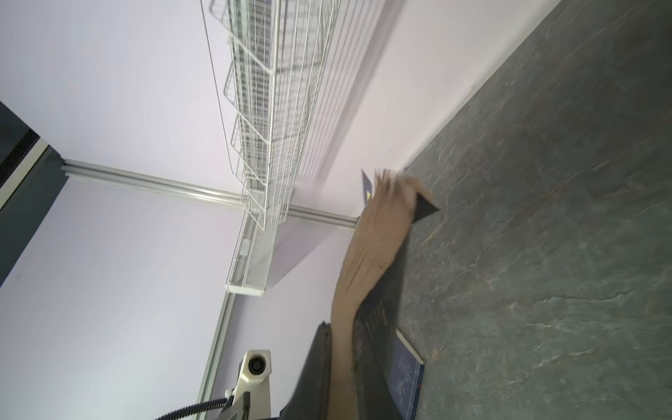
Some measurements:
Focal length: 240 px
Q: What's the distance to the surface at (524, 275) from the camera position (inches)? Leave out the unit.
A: 10
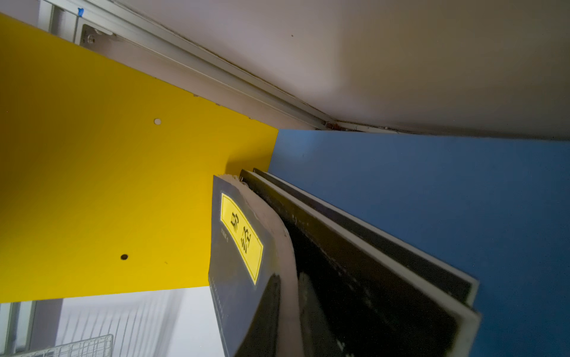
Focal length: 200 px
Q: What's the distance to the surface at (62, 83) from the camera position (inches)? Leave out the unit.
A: 6
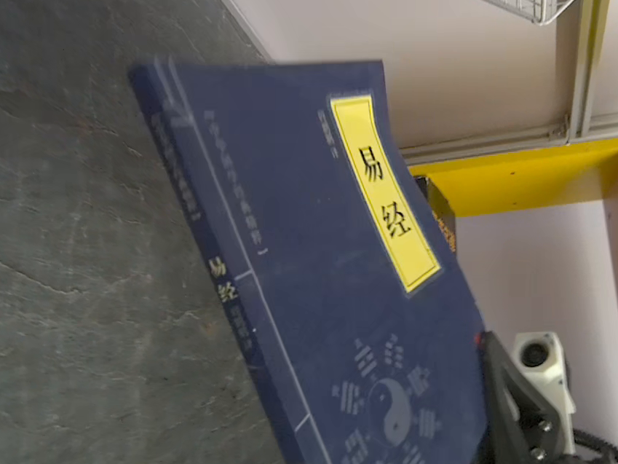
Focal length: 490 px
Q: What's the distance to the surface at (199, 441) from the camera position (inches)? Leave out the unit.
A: 17
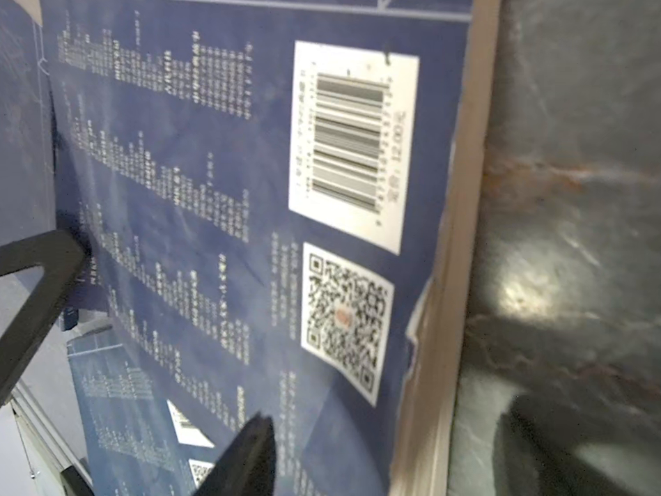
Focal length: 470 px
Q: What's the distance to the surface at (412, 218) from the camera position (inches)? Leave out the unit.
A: 3
